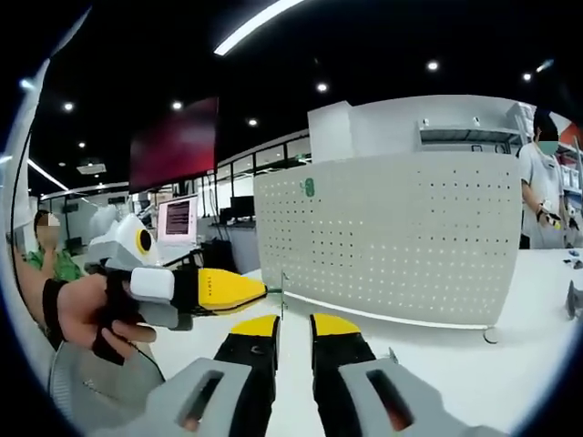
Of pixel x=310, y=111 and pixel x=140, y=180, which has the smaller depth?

Pixel x=140, y=180.

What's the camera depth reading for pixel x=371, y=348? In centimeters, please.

29.7 centimetres.

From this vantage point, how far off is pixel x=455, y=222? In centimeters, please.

26.8 centimetres.

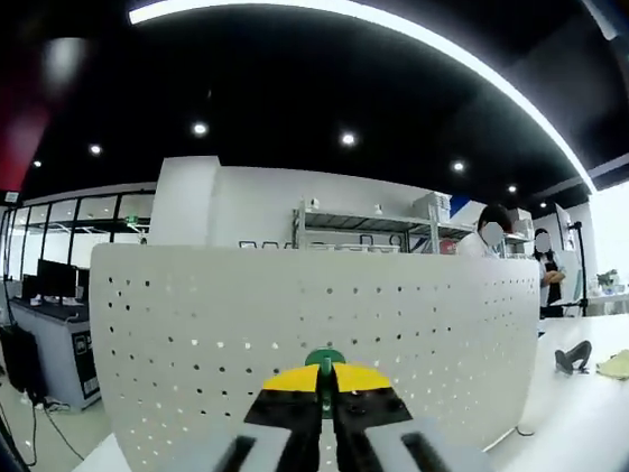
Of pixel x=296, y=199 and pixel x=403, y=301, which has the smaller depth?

Pixel x=403, y=301.

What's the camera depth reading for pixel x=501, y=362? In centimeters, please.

24.7 centimetres.

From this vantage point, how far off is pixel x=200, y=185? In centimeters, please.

238.9 centimetres.

